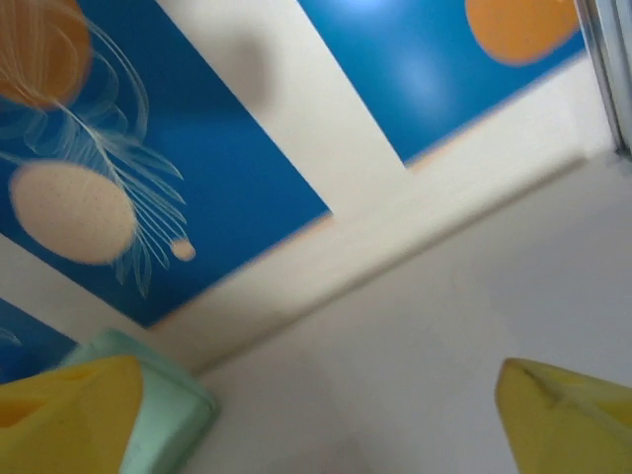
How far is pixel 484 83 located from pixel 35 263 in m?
0.727

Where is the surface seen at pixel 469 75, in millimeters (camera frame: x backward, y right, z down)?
(-488, 197, -204)

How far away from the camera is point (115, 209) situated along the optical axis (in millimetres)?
575

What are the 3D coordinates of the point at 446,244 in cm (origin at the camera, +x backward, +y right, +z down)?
(-57.8, 19.8, 1.1)

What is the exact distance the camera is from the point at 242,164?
0.541m

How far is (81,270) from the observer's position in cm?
63.7

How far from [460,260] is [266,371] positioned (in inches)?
13.83

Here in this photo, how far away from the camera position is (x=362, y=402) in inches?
19.02

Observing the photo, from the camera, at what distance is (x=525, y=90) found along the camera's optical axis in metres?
0.501

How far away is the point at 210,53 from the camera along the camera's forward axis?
0.461m

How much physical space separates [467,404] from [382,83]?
0.387 m

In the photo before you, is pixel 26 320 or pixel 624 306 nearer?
pixel 624 306

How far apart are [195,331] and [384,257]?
1.238ft

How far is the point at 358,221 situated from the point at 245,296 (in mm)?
242

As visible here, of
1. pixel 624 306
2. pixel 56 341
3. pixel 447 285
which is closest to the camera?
pixel 624 306

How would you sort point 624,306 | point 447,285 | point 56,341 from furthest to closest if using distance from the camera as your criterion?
point 56,341 > point 447,285 > point 624,306

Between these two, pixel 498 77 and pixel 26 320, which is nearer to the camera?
pixel 498 77

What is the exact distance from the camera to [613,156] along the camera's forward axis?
19.70 inches

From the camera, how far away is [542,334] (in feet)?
1.330

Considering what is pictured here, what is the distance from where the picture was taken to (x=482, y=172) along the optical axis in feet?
1.845

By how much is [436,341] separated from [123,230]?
481 mm

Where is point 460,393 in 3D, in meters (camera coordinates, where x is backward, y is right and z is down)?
(-0.417, 0.158, 0.169)
